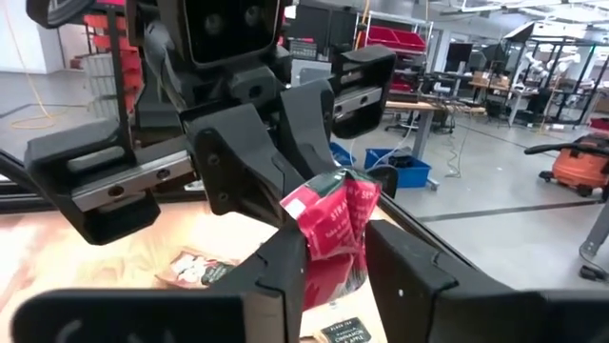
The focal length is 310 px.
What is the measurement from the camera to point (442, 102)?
8.757ft

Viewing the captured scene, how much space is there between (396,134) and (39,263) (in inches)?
159.26

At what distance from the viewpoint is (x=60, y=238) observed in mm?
382

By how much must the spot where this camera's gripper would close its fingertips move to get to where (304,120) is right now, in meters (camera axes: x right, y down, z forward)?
(-0.011, -0.044, 0.038)

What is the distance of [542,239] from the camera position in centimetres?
214.8

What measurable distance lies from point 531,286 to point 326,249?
82.43 inches

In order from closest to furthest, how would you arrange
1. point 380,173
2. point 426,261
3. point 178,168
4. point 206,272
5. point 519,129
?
point 426,261, point 178,168, point 206,272, point 380,173, point 519,129

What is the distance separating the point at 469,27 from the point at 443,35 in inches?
15.69

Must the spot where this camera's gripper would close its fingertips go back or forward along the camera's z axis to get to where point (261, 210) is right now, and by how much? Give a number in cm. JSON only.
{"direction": "forward", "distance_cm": 4.0}

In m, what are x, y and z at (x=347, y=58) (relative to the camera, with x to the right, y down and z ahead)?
(0.023, -0.064, 0.171)

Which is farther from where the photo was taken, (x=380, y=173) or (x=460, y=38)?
(x=460, y=38)

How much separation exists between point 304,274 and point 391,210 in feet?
1.512

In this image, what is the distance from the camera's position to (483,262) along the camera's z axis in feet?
6.024

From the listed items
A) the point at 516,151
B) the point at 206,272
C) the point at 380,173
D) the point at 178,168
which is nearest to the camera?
the point at 178,168

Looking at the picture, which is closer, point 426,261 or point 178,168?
point 426,261

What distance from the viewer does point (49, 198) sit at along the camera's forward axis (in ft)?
0.389

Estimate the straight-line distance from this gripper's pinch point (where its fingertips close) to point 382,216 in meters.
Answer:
0.433

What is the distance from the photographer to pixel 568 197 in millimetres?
2893

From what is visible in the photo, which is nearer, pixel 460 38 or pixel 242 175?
pixel 242 175

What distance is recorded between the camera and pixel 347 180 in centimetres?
10.8

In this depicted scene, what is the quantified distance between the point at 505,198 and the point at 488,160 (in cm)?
114.1

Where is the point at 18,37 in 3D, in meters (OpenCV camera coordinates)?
(-4.012, -1.889, 4.251)

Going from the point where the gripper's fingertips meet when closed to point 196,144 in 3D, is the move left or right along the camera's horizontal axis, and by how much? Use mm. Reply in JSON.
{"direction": "left", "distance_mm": 56}

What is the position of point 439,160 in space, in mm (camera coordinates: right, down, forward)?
(1536, -146, 3535)

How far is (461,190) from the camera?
282.4cm

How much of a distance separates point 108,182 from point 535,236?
2716mm

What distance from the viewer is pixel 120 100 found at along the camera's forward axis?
7.006ft
